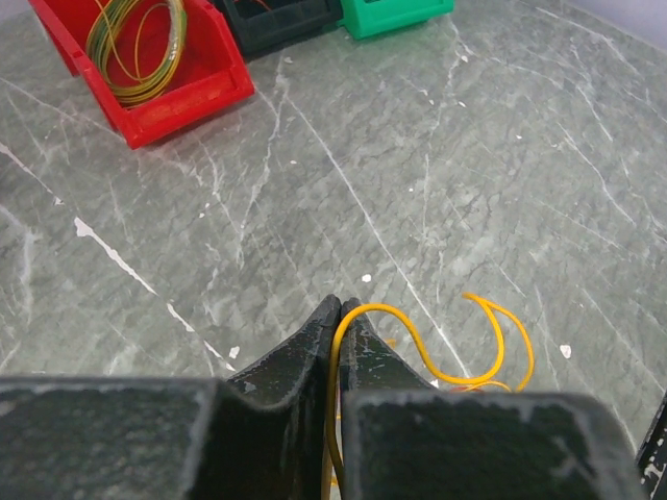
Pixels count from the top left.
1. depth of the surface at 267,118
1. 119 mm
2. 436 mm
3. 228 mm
2.
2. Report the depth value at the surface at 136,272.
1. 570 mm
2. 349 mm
2.
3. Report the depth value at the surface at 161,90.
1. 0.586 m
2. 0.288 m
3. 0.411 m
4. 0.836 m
3.
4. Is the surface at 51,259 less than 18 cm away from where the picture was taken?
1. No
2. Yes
1.
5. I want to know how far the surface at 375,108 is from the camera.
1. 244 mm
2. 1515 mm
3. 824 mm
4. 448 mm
4.
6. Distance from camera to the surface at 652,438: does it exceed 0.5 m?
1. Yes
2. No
2.
